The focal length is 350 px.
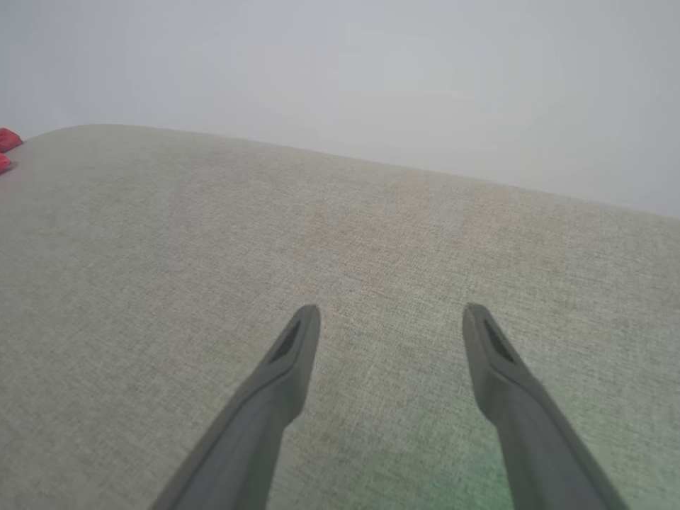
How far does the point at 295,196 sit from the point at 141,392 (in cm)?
14.9

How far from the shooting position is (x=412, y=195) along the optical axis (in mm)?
238

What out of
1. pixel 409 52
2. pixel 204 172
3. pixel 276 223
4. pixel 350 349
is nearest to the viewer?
pixel 350 349

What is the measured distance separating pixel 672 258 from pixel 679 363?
0.241 ft

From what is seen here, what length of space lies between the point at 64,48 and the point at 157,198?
23.56 inches

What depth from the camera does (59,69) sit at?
0.697 meters

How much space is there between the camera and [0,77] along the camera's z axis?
75.7 centimetres

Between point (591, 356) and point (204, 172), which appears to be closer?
point (591, 356)

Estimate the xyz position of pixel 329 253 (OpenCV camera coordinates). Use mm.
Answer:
(-6, -1, 199)

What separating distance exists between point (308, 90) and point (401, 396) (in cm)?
42.5

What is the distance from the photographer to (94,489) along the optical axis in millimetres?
129

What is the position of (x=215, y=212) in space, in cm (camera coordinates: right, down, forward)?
(-8.4, -2.9, 25.1)

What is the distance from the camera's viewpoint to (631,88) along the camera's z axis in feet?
0.941

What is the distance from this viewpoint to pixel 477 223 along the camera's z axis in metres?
0.204

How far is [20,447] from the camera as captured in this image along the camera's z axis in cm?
14.6

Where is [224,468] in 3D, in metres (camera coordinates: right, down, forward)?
(-0.020, 0.037, 0.062)

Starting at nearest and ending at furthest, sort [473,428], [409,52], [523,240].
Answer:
1. [473,428]
2. [523,240]
3. [409,52]

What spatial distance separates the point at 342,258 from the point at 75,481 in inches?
5.47

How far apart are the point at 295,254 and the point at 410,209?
0.262ft

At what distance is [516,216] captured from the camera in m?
0.206

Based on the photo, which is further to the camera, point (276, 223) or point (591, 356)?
point (276, 223)

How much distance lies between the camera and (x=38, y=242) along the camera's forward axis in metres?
0.260

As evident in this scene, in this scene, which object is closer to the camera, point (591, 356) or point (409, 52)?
point (591, 356)
